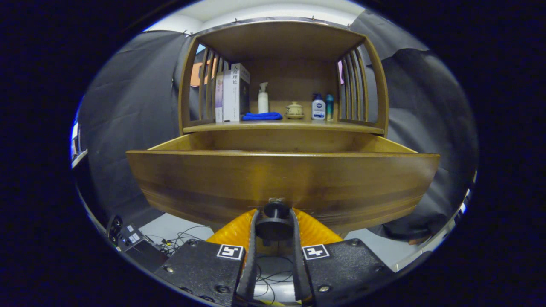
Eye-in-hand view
the depth at the small lidded pot at (294,110) (centimeters)?
Answer: 52.5
the depth at the folded blue cloth at (262,116) (centimeters)?
Answer: 47.7
the depth at the drawer at (281,179) (centimeters)?
Answer: 13.3
the depth at the surface at (226,134) (centimeters)?
Answer: 38.9
the depth at the white pump bottle at (263,98) (centimeters)?
Answer: 54.6
the depth at the wooden countertop at (341,125) (centimeters)?
Answer: 30.3
Depth to the surface at (198,221), please. In centimeters, please.
Answer: 15.6
